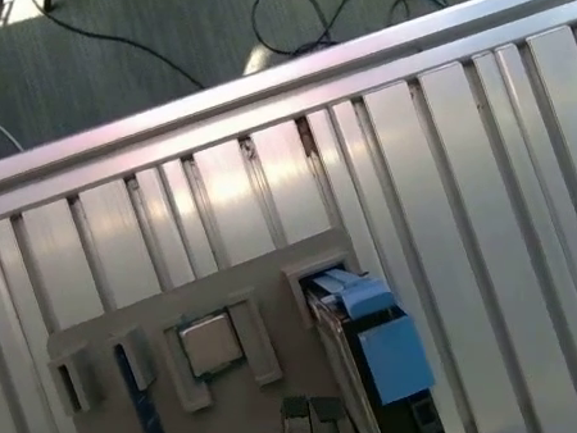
[request] Give the pixel coordinates of a grey holder.
[reply] (254, 288)
[request] Report the depth value at the surface at (285, 340). (Unit: inches) Leave out the unit.
[reply] 12.8
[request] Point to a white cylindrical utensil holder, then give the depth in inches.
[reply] not in this picture
[request] For this image, determine the depth of the surface at (37, 3). (Unit: inches) Leave out the unit.
[reply] 46.3
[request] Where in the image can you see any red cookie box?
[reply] no red cookie box in view
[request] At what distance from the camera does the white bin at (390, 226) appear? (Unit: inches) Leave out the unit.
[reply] no white bin in view
[request] Find a small square chip. Give the pixel, then the depth in inches.
[reply] (208, 346), 12.4 in
